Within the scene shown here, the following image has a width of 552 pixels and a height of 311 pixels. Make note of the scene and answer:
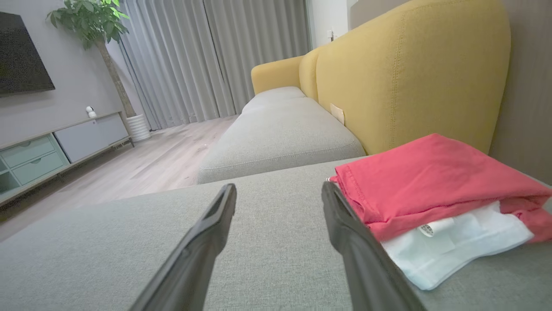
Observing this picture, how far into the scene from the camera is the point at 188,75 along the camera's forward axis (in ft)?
11.633

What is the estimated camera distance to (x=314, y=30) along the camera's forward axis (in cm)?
287.1

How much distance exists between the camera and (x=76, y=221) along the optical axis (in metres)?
0.428

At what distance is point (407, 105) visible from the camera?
1.708 ft

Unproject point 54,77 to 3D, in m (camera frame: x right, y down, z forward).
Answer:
(-2.506, -1.082, 2.273)

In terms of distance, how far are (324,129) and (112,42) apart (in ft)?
13.591

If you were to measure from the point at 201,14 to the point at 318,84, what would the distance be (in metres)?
2.857

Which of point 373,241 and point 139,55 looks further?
point 139,55

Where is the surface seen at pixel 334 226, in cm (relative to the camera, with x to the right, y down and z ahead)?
(2.4, 2.2, 8.7)

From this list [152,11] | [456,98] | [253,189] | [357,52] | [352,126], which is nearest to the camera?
[253,189]

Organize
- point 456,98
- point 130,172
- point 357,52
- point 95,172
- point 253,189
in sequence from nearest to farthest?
1. point 253,189
2. point 456,98
3. point 357,52
4. point 130,172
5. point 95,172

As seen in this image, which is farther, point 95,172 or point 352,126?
point 95,172

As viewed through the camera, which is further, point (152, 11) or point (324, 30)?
point (152, 11)

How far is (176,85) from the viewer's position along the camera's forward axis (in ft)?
11.860

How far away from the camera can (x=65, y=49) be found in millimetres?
2431

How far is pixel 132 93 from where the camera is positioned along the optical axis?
3.538 meters

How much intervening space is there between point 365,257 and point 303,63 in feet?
7.691

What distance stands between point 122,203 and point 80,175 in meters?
2.391

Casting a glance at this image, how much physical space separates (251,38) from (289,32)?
1.975 feet

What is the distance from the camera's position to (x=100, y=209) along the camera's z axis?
46.9cm

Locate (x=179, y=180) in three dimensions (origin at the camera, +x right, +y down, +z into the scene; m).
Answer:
(-0.699, 0.058, 1.525)

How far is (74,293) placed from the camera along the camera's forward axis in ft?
0.811

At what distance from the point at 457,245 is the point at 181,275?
247mm
